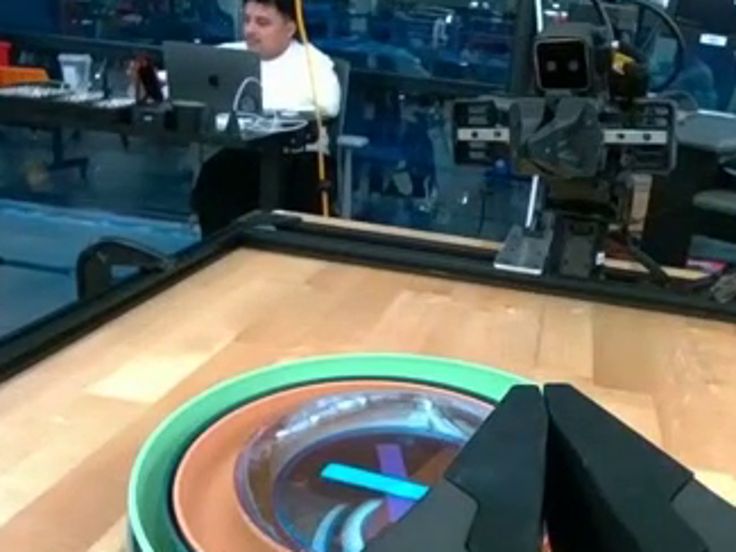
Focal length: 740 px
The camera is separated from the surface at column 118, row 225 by 381.7 cm.
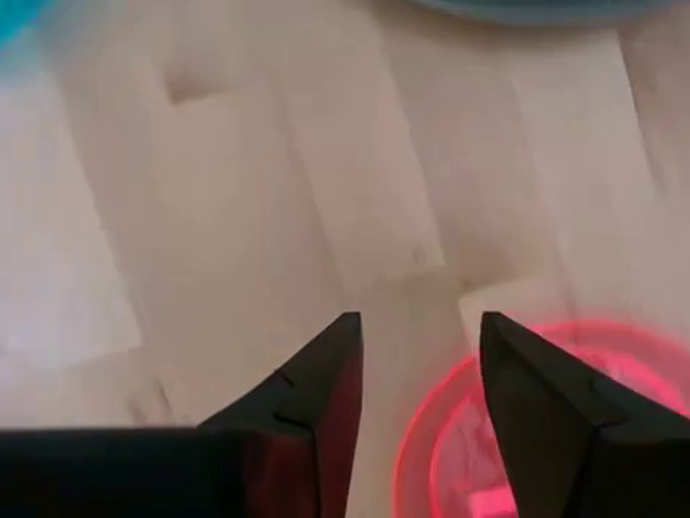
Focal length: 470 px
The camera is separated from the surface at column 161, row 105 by 20.8 cm.
